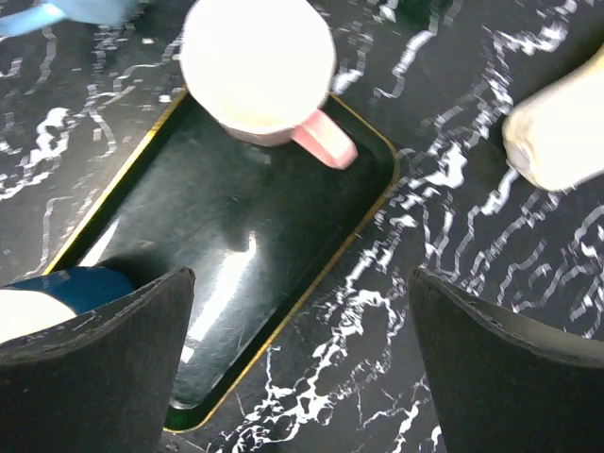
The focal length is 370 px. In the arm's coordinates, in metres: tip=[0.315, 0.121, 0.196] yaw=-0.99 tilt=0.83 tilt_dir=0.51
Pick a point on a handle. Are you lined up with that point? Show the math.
Handle: pixel (319, 136)
Going straight down, the gripper lands at: (289, 244)
Gap right in the picture ≈ 0.017 m
Gap up in the picture ≈ 0.073 m
Picture right, in the arm's axes = (cos(yaw), sin(yaw)) = (cos(-0.99), sin(-0.99)) = (0.549, -0.836)
Picture up, in the arm's axes = (-sin(yaw), cos(yaw)) = (0.836, 0.549)
Move = gap right * picture right + gap up * picture up = 0.017 * (0.549, -0.836) + 0.073 * (0.836, 0.549) = (0.070, 0.026) m
Target = tip + move = (0.315, 0.121) + (0.070, 0.026) = (0.385, 0.147) m
Length of the move = sqrt(0.070^2 + 0.026^2) = 0.075 m
Lined up (within 0.02 m)? 0.075 >= 0.02, so no
